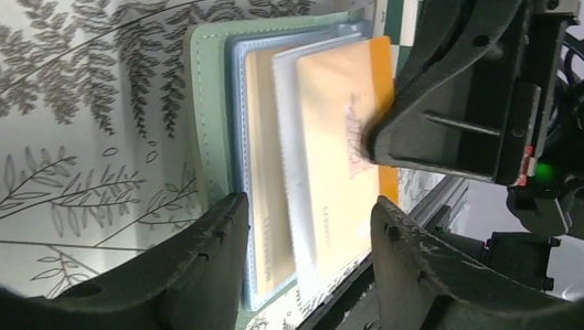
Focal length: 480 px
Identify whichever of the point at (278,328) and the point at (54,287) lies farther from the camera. the point at (278,328)
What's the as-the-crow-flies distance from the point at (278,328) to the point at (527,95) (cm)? 17.7 cm
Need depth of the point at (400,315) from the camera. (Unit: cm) 8.7 cm
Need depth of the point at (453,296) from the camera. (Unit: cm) 7.0 cm
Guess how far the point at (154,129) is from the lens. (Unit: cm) 15.4 cm
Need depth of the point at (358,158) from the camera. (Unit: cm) 18.7 cm
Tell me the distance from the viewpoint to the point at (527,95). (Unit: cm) 21.8 cm
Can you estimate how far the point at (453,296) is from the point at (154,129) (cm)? 11.3 cm
